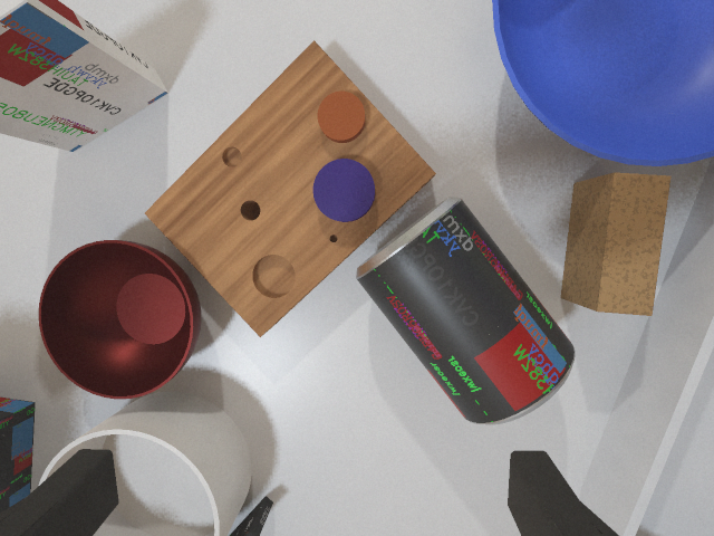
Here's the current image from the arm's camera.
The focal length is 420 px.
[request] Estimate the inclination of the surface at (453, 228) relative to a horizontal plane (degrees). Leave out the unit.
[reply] 33
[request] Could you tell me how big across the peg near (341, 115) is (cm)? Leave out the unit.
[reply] 2.7
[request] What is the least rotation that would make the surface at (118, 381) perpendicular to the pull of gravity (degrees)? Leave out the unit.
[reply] 71
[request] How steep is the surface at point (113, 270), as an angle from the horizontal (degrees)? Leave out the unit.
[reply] 44
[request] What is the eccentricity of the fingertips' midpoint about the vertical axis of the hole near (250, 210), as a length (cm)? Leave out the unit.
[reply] 9.9
